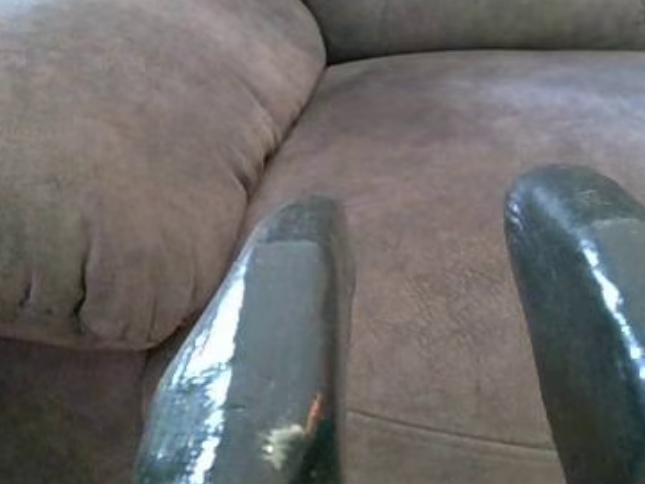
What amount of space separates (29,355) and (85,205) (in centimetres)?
10.1

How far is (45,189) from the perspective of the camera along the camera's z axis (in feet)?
1.050

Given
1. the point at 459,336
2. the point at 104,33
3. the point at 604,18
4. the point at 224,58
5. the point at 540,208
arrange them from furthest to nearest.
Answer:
the point at 604,18
the point at 224,58
the point at 104,33
the point at 459,336
the point at 540,208

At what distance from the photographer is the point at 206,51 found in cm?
49.0

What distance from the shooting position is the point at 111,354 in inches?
14.59

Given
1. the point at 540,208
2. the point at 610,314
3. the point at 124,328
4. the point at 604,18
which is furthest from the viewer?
the point at 604,18

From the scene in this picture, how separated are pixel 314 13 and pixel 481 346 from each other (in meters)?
0.500

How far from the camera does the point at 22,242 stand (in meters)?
0.316

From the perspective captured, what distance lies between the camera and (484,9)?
2.448 ft

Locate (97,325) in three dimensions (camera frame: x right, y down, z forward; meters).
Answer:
(-0.104, 0.038, 0.334)

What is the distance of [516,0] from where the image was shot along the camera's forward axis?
0.741m

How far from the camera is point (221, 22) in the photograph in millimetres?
554

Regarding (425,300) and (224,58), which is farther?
(224,58)

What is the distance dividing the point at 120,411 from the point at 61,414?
0.114 ft

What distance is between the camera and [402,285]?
401mm

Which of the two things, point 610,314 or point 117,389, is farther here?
point 117,389

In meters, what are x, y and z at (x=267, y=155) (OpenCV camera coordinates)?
(-0.039, -0.063, 0.513)

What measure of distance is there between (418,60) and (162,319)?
1.540 feet

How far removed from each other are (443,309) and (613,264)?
325mm

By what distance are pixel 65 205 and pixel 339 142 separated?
0.836 ft

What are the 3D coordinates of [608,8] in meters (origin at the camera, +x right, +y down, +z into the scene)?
(0.301, -0.247, 0.742)

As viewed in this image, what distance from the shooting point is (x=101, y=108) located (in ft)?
1.196

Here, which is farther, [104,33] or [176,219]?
[104,33]
